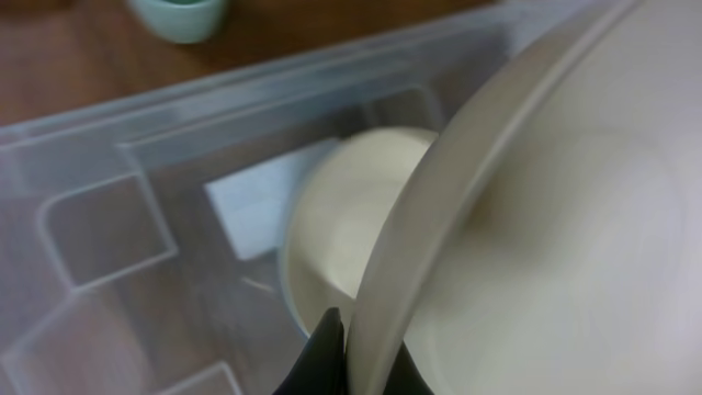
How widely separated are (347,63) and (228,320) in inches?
10.16

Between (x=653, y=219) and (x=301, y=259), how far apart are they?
0.247m

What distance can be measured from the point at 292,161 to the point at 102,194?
0.491 ft

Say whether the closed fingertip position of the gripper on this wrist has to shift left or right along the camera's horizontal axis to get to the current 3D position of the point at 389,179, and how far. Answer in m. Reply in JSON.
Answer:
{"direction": "right", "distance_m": 0.038}

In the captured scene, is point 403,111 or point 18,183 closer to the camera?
point 18,183

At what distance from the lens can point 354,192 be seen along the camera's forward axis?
1.052ft

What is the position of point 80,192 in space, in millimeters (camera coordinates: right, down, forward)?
(-200, -3, 265)

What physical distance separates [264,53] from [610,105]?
28.2cm

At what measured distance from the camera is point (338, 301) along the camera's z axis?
32.4cm

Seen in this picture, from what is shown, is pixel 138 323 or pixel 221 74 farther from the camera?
pixel 221 74

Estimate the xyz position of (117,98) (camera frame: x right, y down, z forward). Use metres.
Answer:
(-0.178, -0.076, 0.274)

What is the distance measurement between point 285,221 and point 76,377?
0.633ft

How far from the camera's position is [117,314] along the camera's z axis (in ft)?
0.892

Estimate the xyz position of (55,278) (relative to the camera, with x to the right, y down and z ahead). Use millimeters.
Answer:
(-214, 60, 258)

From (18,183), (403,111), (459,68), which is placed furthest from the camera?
(459,68)

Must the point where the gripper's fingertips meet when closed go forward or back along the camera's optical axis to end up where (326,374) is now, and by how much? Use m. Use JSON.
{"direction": "back", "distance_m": 0.033}

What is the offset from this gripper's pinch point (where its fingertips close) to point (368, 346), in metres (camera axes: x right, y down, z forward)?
(0.004, -0.006, -0.026)

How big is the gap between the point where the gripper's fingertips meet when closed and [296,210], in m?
0.221

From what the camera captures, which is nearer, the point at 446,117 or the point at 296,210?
the point at 296,210

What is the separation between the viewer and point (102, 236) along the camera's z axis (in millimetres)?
269

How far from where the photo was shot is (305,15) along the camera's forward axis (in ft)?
1.078

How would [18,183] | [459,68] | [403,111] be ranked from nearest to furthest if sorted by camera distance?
[18,183]
[403,111]
[459,68]

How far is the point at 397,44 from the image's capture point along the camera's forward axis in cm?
36.3

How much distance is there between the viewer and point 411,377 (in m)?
0.060

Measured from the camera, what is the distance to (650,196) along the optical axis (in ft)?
0.364

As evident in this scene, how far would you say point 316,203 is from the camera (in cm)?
31.3

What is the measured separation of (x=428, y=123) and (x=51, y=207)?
0.335m
